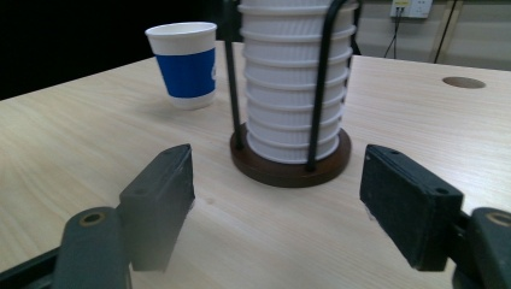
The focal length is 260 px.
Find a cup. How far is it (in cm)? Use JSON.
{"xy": [181, 41], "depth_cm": 27.4}
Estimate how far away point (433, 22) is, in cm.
129.6
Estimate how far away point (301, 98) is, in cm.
17.4
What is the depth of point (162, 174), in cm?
7.9
